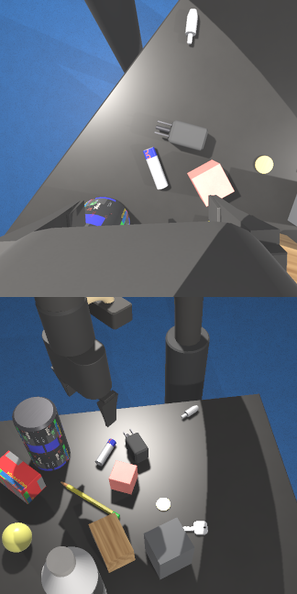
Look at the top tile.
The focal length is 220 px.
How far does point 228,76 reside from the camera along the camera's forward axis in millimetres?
257

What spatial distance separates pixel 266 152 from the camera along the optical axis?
262 mm

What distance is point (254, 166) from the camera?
26.3 cm

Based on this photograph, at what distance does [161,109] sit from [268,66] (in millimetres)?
141

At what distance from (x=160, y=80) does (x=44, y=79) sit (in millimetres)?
1139

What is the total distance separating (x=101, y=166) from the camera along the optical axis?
0.27m

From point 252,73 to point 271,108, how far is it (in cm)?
4.9

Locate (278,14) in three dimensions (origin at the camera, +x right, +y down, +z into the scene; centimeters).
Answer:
(15.5, -16.1, 24.9)

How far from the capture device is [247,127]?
0.26m

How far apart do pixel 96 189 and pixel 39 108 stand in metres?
1.11

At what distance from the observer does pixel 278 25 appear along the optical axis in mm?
250

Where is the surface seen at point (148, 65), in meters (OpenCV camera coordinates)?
(0.001, -0.099, 0.260)

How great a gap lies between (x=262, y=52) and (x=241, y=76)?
0.125ft

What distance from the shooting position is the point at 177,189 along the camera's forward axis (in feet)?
0.88

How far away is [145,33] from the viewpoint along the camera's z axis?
1.16 meters

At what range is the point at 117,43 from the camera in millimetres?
514

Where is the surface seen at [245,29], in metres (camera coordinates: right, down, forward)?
(0.117, -0.143, 0.252)

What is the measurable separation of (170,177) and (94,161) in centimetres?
9.5
